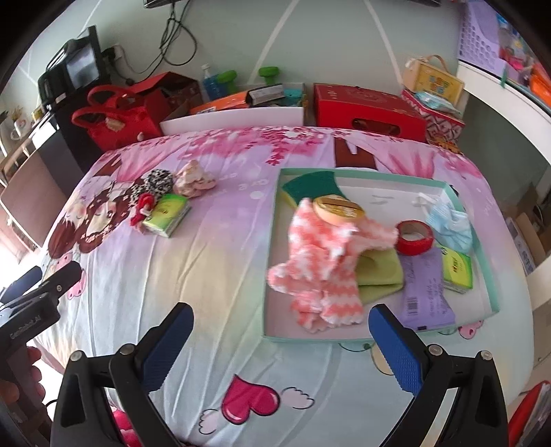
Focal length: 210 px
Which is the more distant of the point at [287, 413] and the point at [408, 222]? The point at [408, 222].
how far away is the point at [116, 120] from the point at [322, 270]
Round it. ~0.69 meters.
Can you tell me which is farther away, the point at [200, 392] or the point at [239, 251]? The point at [239, 251].
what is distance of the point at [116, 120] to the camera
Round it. ~0.41 meters.
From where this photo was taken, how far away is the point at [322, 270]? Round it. ~0.15 meters.
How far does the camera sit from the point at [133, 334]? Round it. ~0.19 meters.
